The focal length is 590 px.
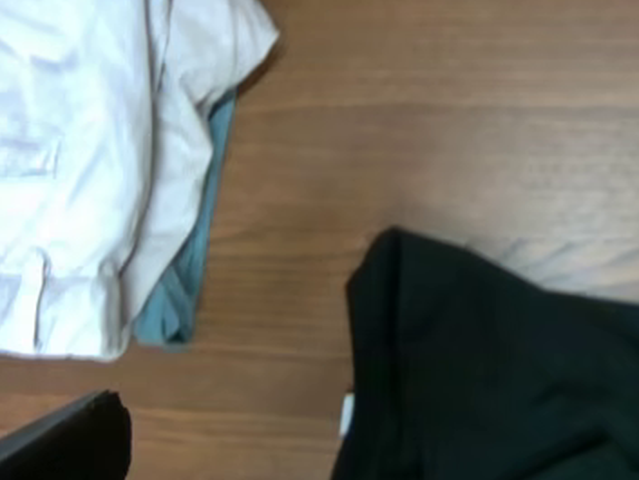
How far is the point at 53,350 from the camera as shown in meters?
0.34

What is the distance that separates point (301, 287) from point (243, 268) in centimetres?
4.2

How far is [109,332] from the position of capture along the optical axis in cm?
33.8

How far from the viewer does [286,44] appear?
41.0 centimetres

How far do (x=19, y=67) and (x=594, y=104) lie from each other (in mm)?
344

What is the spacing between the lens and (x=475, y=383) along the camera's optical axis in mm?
374

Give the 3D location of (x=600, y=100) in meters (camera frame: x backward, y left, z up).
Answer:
(-0.360, -0.184, 0.092)

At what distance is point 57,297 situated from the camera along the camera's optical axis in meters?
0.33

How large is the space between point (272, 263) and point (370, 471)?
151 mm

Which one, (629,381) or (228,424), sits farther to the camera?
(228,424)

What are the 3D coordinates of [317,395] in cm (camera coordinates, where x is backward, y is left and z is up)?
(-39.8, 0.0, -10.3)

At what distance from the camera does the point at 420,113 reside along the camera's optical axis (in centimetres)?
38.7

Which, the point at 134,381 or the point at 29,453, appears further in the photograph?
the point at 134,381

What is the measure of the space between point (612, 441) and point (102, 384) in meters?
0.34

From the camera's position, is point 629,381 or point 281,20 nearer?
point 629,381

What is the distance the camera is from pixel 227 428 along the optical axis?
1.351 feet

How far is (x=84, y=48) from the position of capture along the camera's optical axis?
33.7 centimetres

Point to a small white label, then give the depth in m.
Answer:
(346,415), 0.393 m
